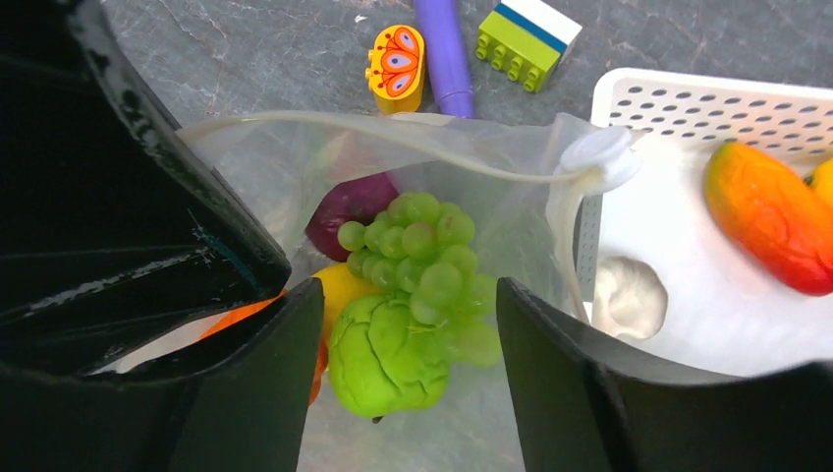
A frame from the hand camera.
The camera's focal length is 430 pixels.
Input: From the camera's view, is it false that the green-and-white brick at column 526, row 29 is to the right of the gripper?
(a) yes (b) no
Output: b
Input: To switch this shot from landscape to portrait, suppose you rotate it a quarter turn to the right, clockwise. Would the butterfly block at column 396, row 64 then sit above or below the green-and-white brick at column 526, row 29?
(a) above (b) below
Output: a
